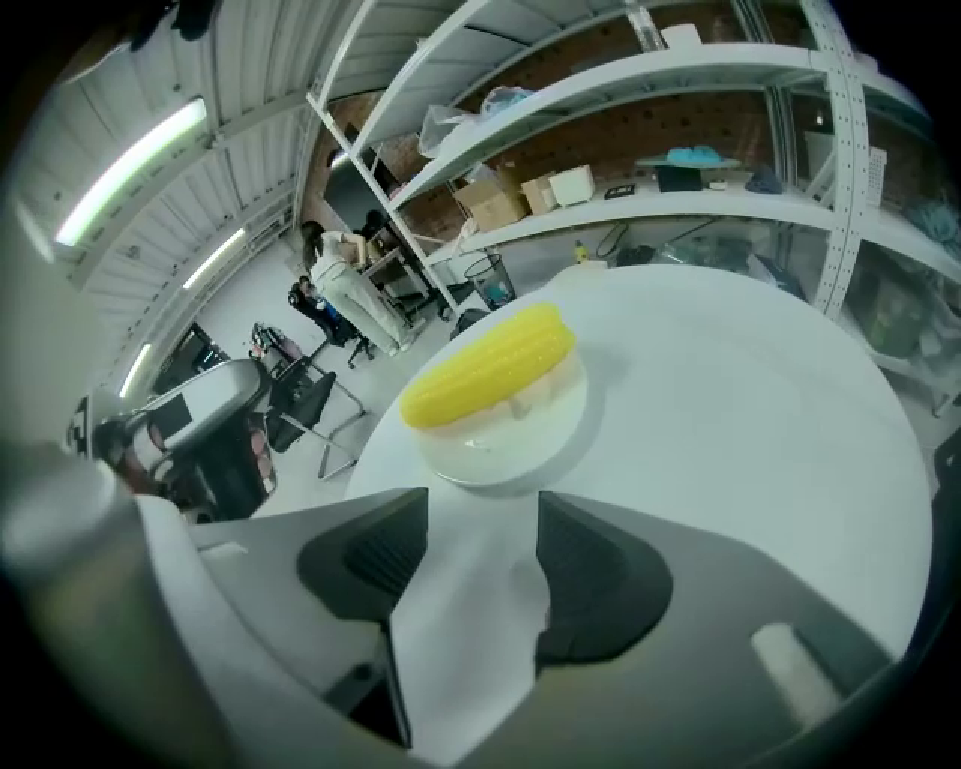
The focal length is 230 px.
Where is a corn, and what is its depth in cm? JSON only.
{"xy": [490, 364], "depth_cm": 15.0}
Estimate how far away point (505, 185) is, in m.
0.764
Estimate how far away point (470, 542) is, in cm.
12.4
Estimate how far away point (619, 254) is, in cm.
98.9
